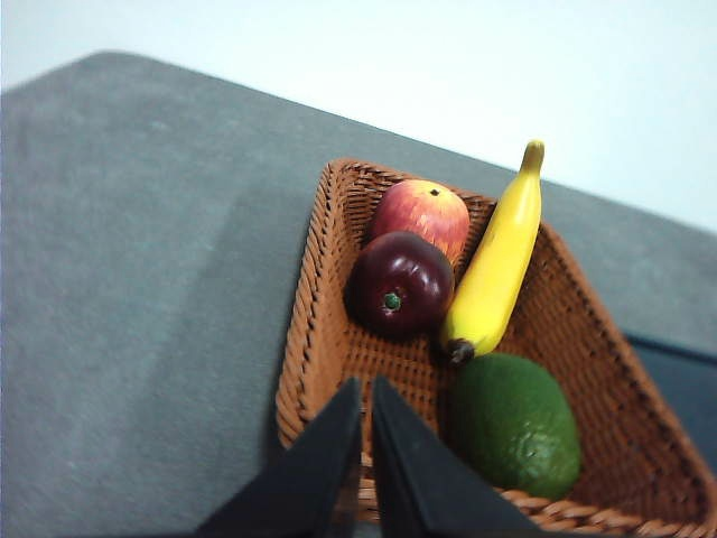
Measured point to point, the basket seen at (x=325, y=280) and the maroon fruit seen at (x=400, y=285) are 2 in apart.
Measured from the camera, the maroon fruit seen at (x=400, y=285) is 12 in away.
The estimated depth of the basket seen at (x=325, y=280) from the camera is 10 in.
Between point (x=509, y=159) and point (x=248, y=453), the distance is 24 in.
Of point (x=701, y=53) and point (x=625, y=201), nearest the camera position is point (x=701, y=53).
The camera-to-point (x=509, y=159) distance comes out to 28 in.
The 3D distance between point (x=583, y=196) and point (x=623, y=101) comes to 5 in.
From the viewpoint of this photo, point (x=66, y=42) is 25 in away.
